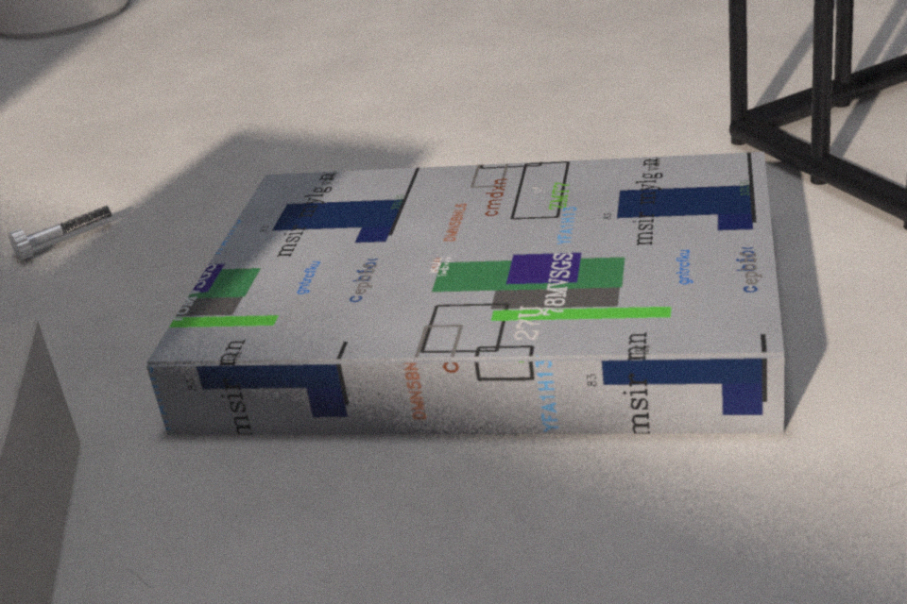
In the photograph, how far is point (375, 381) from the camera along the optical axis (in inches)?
13.75

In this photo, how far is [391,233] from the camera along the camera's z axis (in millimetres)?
407

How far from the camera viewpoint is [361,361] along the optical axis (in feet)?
1.140

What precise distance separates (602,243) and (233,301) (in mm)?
112

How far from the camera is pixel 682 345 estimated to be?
0.333 meters

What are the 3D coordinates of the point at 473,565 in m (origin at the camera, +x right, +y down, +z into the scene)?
(0.005, 0.064, 0.309)

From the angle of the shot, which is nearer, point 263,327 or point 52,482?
point 52,482

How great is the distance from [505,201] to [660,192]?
0.050 meters

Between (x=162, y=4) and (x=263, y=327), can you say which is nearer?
(x=263, y=327)

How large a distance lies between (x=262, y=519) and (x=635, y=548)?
9.8 cm

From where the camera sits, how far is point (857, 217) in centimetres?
42.9

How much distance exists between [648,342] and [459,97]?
0.835 feet

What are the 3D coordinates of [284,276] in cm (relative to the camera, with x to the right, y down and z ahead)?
(-5.2, -0.8, 39.2)

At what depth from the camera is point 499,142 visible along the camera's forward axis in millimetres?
518

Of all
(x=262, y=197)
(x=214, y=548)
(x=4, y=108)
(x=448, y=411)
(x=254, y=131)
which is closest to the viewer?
(x=214, y=548)

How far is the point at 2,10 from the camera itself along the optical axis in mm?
714

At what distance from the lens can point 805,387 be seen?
0.352 m
